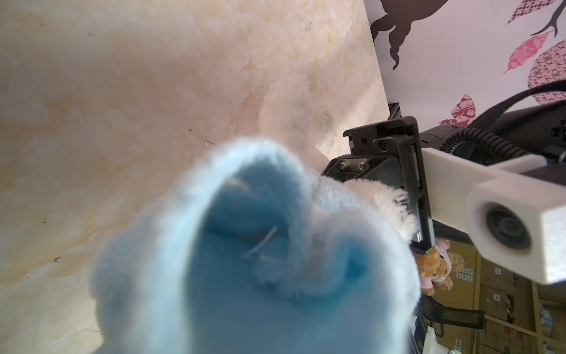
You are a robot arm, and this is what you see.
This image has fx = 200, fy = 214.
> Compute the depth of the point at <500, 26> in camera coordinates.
Estimated at 433 mm.
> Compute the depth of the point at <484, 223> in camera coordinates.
Estimated at 95 mm.
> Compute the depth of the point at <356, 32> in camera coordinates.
Estimated at 465 mm.
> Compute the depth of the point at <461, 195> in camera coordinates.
Estimated at 121 mm.
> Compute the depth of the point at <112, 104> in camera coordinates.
Estimated at 170 mm.
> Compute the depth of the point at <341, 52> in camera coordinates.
Estimated at 420 mm.
